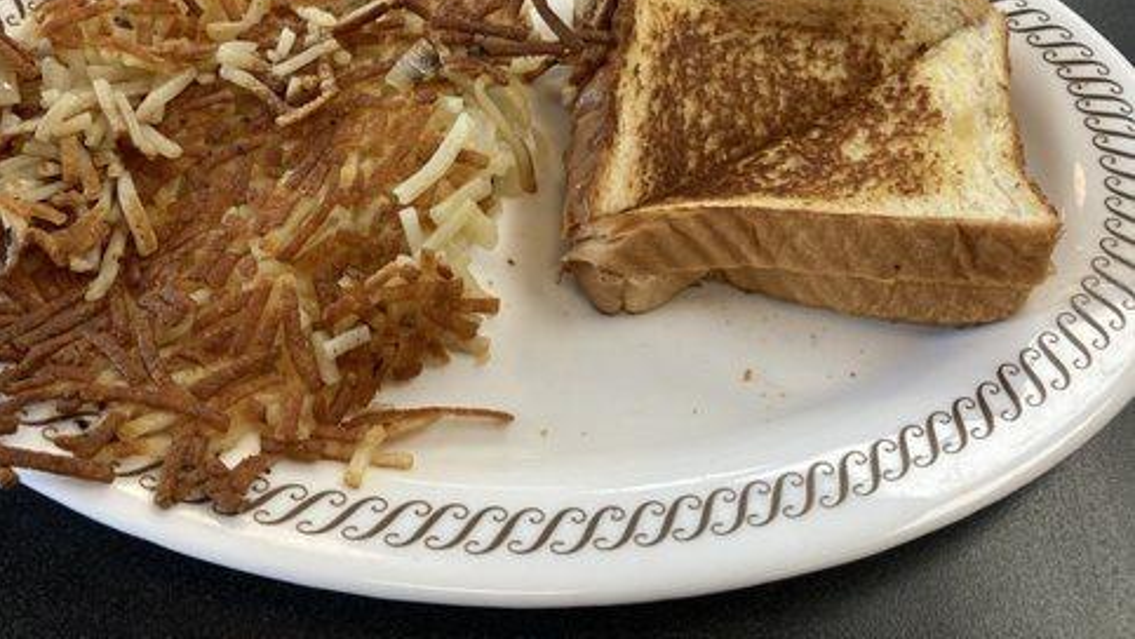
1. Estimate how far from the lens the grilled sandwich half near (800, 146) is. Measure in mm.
About 407 mm.
